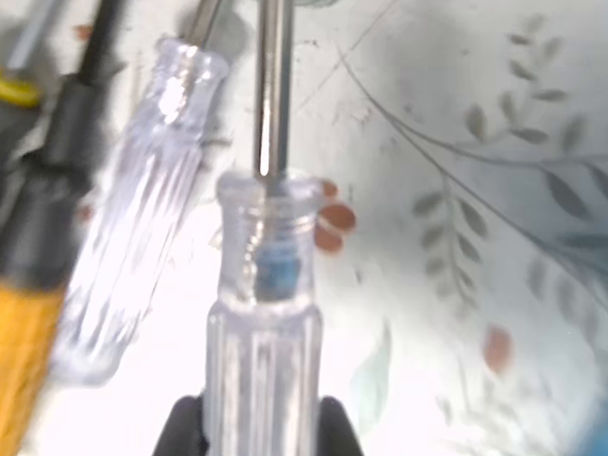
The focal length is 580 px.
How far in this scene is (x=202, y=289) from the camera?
13.8cm

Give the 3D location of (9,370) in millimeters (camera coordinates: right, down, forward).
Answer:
(-63, 27, 126)

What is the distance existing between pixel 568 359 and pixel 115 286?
0.326 feet

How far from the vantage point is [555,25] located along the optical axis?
0.382ft

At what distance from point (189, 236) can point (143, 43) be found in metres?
0.043

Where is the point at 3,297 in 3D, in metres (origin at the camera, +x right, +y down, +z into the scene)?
(-0.064, 0.013, 0.123)

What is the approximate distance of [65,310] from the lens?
0.422ft

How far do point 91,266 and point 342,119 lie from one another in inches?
2.43

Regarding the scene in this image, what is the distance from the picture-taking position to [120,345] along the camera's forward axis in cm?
13.2

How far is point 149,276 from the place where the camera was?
5.10 inches

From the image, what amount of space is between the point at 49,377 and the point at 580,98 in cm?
13.6

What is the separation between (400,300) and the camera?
137mm

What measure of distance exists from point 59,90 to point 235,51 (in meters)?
0.038

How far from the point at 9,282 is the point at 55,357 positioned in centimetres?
2.0

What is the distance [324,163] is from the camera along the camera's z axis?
0.128 meters

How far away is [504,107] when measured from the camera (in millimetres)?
122

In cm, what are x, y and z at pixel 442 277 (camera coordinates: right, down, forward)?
(3.0, 0.9, 13.4)

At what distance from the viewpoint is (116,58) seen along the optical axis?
123mm
